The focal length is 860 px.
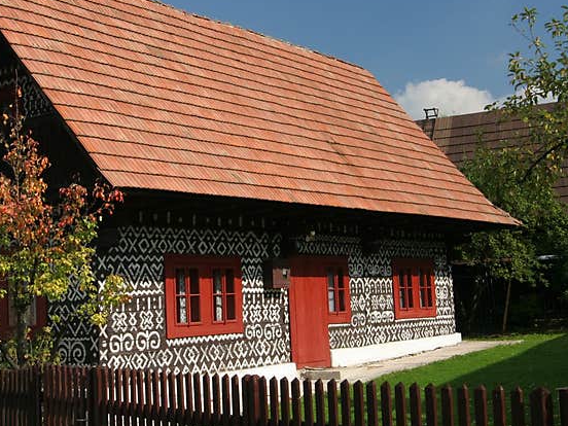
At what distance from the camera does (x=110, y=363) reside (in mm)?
11449

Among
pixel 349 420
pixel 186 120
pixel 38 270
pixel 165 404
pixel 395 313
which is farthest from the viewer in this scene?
pixel 395 313

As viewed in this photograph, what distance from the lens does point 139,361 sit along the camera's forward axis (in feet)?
39.1

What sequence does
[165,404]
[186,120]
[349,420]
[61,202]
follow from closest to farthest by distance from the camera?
[349,420], [165,404], [61,202], [186,120]

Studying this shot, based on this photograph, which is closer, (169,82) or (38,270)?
(38,270)

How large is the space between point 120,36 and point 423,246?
8.34 metres

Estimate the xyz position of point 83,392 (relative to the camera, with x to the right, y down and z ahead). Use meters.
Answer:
(-1.80, 1.62, 7.61)

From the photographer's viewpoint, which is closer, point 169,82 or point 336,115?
point 169,82

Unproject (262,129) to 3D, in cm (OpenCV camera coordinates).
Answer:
(-39, -153, 1557)

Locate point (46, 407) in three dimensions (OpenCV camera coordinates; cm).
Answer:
(-223, 184, 792)

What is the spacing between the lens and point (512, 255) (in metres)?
22.2

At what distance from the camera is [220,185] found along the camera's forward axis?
12.5m

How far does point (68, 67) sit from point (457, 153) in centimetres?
2291

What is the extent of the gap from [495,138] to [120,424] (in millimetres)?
27396

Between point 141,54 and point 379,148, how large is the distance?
6.25 metres

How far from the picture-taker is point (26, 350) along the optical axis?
960 cm

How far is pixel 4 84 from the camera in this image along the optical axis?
539 inches

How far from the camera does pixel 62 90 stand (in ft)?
38.7

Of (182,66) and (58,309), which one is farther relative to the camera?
(182,66)

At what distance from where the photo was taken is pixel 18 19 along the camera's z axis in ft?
41.1

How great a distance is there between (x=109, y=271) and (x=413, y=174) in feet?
29.8

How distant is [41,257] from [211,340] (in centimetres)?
460

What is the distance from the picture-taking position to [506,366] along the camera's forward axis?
47.5ft
